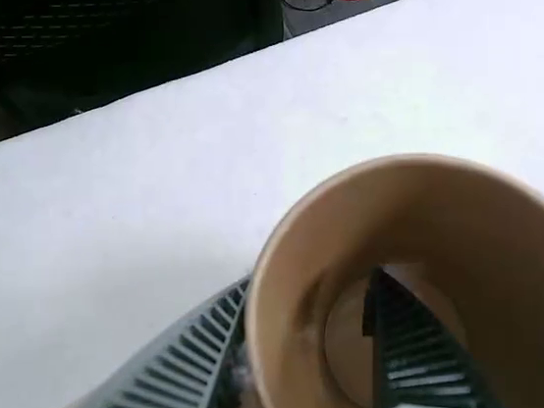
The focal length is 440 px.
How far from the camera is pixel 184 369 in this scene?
9.3 cm

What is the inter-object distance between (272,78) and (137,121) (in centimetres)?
10.1

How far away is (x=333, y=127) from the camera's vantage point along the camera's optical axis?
30.4 centimetres

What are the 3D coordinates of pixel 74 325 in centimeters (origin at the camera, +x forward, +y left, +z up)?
(27.3, 11.9, -7.3)

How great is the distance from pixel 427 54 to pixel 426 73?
16mm

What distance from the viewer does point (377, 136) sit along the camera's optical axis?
0.981ft

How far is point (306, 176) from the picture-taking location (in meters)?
0.29

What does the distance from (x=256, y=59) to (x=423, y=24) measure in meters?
0.13

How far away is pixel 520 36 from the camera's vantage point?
12.42 inches

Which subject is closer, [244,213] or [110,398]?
[110,398]

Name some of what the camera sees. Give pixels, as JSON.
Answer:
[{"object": "smooth cup", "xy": [461, 223]}]

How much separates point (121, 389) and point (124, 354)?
0.19m

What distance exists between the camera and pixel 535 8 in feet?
1.06

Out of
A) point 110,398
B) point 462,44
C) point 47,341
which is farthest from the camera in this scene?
point 462,44

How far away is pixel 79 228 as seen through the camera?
295 millimetres

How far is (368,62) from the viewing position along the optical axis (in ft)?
1.05

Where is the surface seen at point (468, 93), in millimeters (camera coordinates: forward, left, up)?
(304, -136, 76)

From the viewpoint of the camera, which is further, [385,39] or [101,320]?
[385,39]
